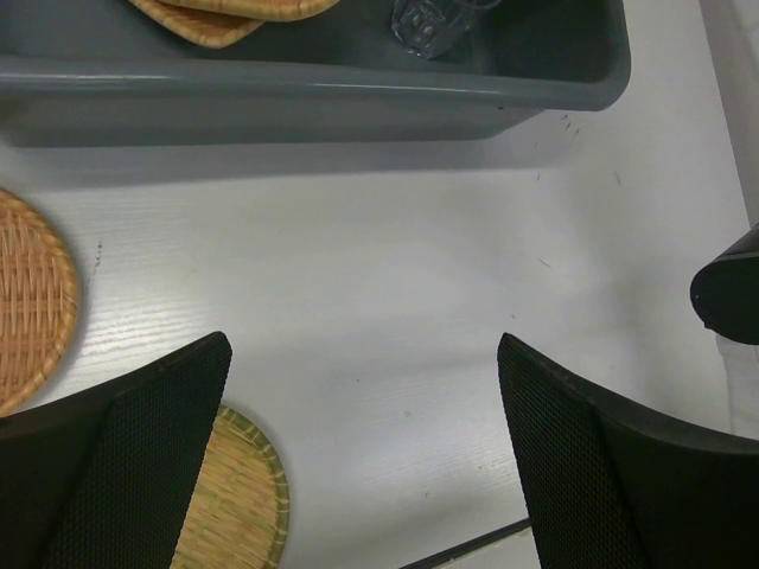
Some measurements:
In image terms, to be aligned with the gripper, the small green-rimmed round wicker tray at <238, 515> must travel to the right.
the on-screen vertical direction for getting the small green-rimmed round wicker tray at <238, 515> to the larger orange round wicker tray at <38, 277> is up
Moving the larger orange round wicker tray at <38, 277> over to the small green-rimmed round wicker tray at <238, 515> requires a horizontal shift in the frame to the right.
